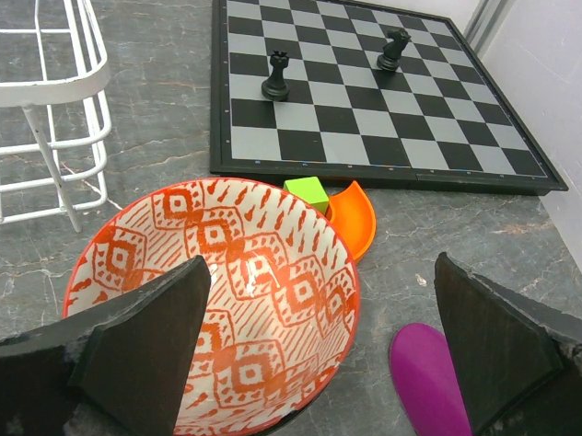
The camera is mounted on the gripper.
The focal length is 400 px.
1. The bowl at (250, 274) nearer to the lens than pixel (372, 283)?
Yep.
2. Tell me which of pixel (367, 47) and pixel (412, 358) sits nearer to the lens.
pixel (412, 358)
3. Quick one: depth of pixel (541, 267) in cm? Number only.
30.0
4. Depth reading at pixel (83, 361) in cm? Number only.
7.6
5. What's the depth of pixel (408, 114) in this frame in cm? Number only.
36.3
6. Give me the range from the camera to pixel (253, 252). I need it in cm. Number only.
21.8
